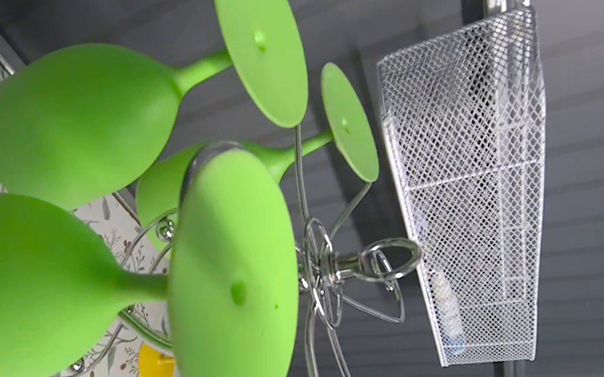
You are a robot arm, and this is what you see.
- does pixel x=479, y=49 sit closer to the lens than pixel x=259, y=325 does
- no
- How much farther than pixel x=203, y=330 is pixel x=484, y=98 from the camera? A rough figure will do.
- about 32 cm
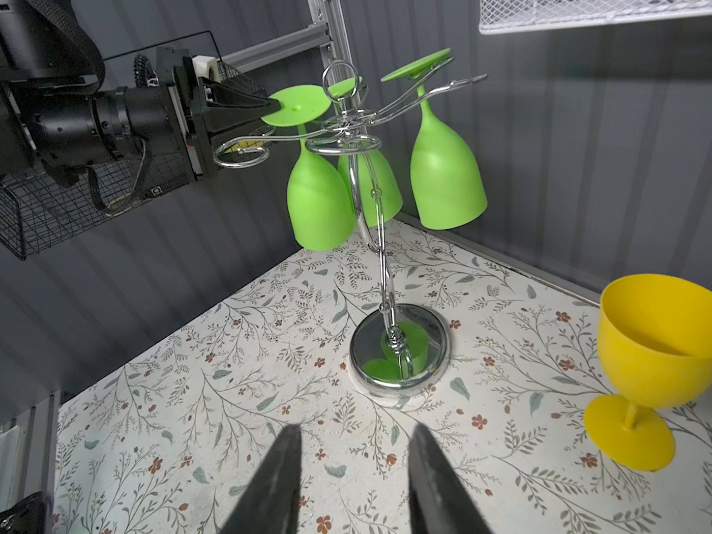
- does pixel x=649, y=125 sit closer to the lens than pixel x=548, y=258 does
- yes
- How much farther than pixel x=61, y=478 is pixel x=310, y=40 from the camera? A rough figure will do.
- about 16 cm
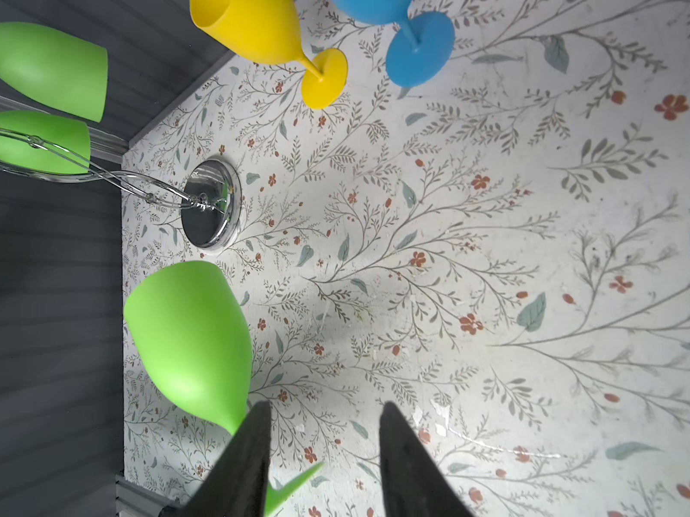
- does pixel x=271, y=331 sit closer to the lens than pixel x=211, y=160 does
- yes
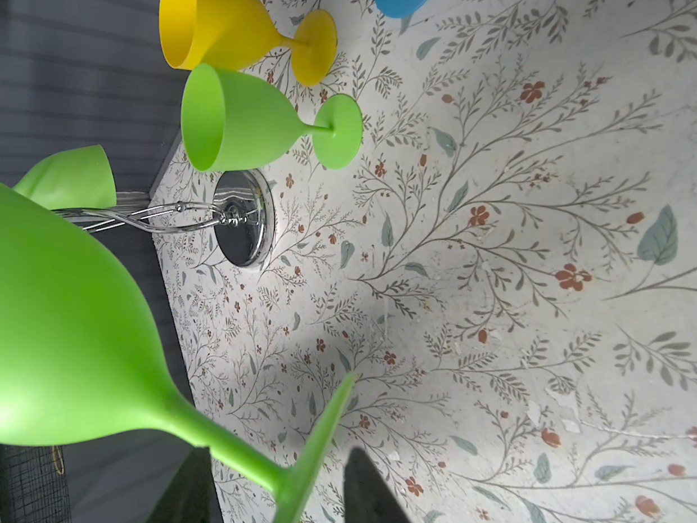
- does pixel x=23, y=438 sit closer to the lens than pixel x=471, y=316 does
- yes
